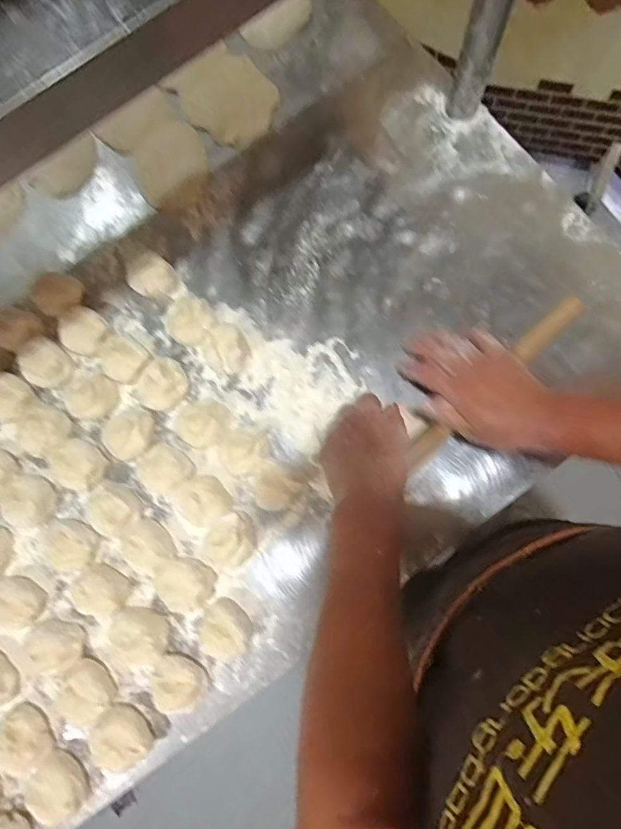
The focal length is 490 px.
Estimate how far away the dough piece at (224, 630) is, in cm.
48.3
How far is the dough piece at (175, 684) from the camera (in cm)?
47.5
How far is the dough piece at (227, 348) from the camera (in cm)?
53.1
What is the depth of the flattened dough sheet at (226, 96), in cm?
61.6
